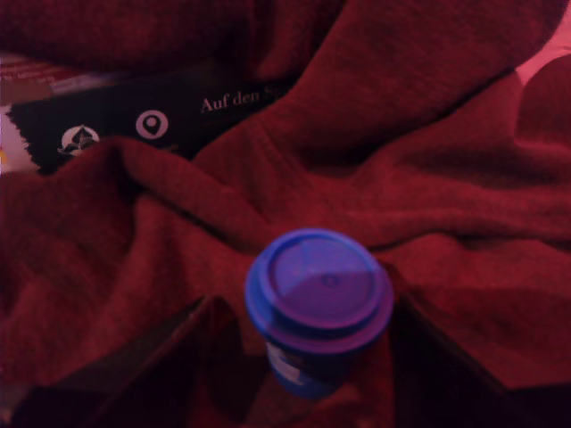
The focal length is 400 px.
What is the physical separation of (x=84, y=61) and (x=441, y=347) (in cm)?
12.1

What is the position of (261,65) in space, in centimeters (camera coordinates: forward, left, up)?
(15.0, 1.0, 5.7)

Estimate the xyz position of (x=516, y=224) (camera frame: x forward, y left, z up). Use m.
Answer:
(0.154, -0.086, -0.003)

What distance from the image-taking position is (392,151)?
6.87 inches

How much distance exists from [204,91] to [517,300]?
0.137 metres

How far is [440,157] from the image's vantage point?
0.551 feet

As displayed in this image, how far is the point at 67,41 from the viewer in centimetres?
10.9

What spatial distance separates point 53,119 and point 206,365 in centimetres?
9.8

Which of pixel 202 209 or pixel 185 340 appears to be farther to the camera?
pixel 202 209

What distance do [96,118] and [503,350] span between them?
0.478ft

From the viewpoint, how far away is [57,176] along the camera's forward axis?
133mm

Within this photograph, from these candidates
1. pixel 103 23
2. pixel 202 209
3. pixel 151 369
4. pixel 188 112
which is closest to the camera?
pixel 151 369

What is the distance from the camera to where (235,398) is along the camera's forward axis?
11.3 cm

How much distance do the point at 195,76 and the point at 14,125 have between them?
63 mm

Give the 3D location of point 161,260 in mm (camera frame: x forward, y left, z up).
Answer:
(132, 42, -14)

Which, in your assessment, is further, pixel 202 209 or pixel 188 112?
pixel 188 112

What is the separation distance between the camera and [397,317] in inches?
5.05

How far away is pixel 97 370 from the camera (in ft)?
0.275

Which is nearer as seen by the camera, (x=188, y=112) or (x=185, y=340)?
(x=185, y=340)

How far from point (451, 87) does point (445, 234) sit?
0.062 m

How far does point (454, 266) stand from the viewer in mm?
146

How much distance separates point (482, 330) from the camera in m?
0.131

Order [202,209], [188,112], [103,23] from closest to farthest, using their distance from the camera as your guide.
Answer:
[103,23] < [202,209] < [188,112]
